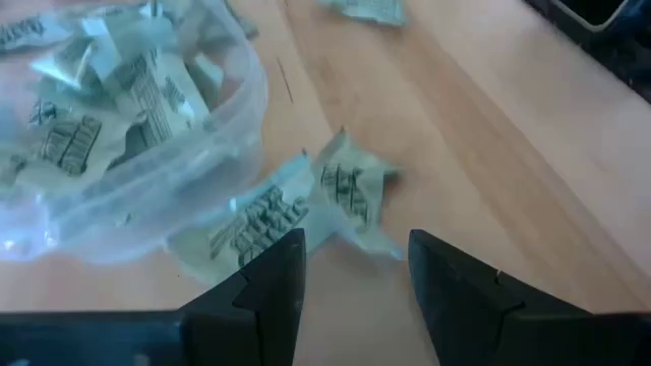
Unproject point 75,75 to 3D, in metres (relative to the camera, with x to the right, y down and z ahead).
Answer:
(-0.098, -0.043, 0.126)

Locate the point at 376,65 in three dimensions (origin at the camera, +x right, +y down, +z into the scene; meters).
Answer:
(0.024, -0.060, 0.164)

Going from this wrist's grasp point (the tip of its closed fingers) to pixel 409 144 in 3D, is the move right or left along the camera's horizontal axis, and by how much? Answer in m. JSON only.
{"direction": "right", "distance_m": 0.023}

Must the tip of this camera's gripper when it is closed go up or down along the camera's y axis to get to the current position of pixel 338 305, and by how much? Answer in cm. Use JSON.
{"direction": "down", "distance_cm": 1.8}

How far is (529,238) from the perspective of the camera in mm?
113

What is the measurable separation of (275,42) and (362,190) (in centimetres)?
10.5

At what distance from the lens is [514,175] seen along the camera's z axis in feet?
0.417

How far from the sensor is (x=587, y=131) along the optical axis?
0.138 metres

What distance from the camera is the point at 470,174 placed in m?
0.128

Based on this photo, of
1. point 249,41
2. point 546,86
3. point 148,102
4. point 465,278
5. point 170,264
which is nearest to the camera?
point 465,278

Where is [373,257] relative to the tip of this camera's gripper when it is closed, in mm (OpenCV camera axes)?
(5, 5, 1)

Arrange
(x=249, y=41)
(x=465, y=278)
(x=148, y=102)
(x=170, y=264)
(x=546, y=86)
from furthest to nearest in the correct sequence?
(x=249, y=41), (x=546, y=86), (x=148, y=102), (x=170, y=264), (x=465, y=278)

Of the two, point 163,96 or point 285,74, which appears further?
point 285,74

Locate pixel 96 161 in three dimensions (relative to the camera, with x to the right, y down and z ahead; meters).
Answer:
(-0.078, -0.008, 0.110)

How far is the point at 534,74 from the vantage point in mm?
158

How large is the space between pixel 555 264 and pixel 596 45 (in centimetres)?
12.3

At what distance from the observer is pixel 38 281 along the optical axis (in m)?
0.109

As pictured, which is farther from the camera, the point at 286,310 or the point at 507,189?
the point at 507,189

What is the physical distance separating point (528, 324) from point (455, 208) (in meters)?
0.070

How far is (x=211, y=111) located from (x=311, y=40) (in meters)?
0.071

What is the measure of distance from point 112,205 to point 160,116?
45mm

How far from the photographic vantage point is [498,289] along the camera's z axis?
66 millimetres

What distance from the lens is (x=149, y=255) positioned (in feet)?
0.370

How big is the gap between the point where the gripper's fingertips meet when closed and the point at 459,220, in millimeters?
38

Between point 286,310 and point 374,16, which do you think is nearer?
point 286,310

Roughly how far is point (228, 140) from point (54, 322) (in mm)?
91

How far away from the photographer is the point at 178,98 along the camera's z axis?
132 millimetres
